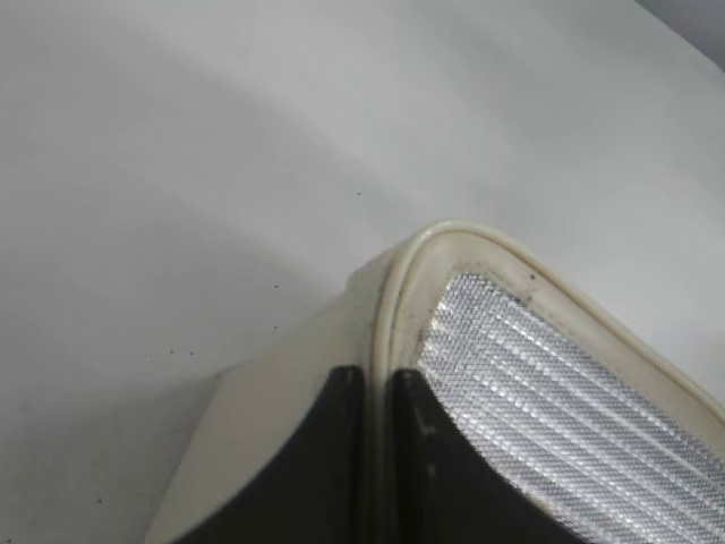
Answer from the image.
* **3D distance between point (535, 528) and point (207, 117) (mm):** 240
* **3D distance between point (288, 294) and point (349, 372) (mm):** 149
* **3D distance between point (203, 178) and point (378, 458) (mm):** 188
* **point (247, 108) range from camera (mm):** 274
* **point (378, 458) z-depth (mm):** 98
